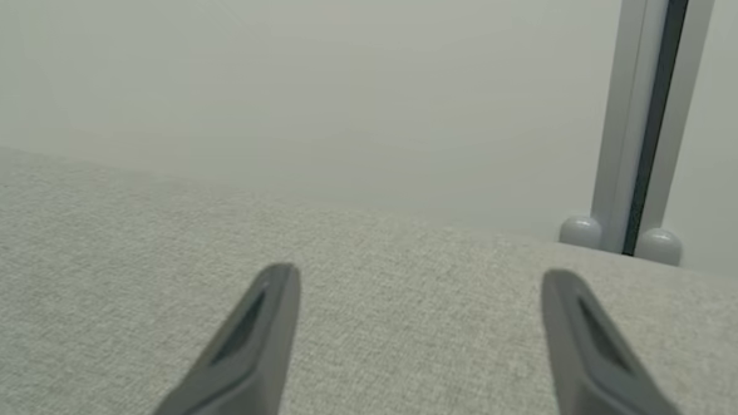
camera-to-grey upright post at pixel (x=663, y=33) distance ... 48.1 cm
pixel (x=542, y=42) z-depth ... 51.5 cm
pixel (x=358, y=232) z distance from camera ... 30.6 cm
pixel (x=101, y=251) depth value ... 28.6 cm
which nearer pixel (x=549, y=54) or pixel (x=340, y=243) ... pixel (x=340, y=243)
